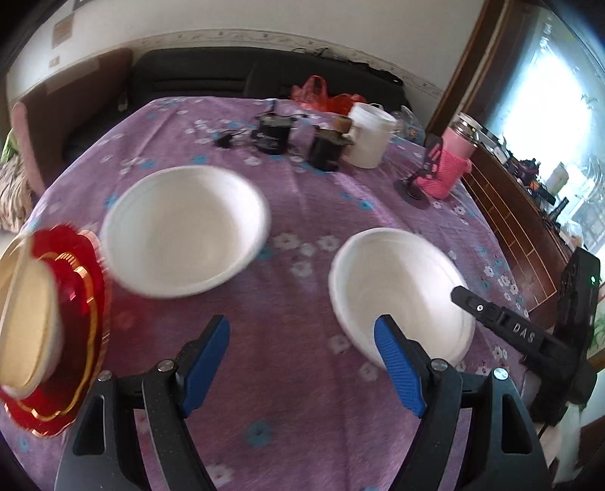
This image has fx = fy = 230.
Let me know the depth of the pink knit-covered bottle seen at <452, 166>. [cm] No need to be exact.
It's roughly 34 cm from the lens.
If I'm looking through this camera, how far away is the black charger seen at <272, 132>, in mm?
The black charger seen at <272, 132> sits about 326 mm away.
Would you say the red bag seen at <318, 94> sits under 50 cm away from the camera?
no
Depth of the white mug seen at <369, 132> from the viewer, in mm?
Depth: 340 mm.
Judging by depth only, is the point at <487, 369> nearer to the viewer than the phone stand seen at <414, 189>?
yes
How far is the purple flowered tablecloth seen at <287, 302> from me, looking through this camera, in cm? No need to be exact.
Its depth is about 21 cm.
